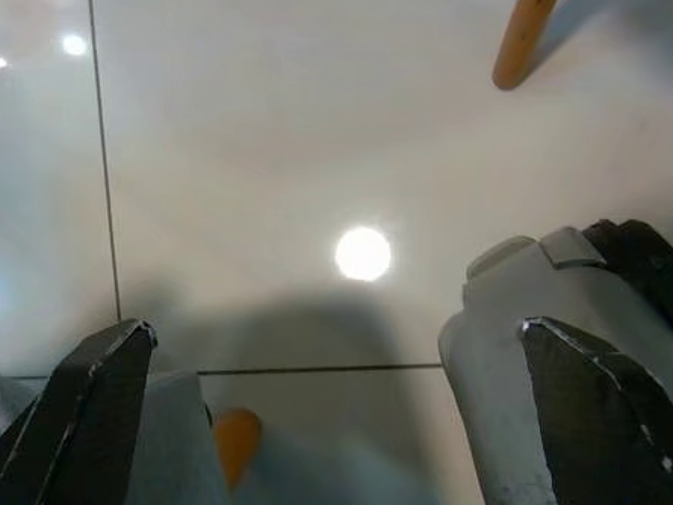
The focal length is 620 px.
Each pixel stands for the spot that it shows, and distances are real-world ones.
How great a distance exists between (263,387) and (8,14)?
49.4 centimetres

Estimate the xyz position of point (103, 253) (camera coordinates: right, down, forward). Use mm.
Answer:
(-241, 1, 625)

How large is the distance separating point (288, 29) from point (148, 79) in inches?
5.90

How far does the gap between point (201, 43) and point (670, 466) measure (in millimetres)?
594

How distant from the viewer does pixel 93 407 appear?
3.13 inches

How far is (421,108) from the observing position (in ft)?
1.782

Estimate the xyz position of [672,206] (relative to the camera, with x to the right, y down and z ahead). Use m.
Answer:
(0.261, -0.035, 0.499)

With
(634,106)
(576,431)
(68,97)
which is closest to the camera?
(576,431)

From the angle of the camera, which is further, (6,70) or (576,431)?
(6,70)

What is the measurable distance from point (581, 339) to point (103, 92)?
619 millimetres

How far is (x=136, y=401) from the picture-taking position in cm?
10.1

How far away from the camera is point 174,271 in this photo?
1.973ft

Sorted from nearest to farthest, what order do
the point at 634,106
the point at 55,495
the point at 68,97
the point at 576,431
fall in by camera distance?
the point at 55,495 < the point at 576,431 < the point at 634,106 < the point at 68,97

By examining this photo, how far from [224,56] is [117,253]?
22.3cm

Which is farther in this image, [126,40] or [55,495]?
[126,40]

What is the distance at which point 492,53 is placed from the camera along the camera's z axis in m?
0.534

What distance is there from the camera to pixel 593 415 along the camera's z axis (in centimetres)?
9.0

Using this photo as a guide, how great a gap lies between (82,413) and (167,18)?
1.972 feet

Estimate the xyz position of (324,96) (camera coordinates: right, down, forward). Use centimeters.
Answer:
(-1.2, -14.0, 56.4)

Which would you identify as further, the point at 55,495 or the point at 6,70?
the point at 6,70

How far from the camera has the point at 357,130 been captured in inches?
21.93

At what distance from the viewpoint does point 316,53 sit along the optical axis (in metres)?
0.565

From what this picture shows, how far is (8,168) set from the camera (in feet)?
2.174
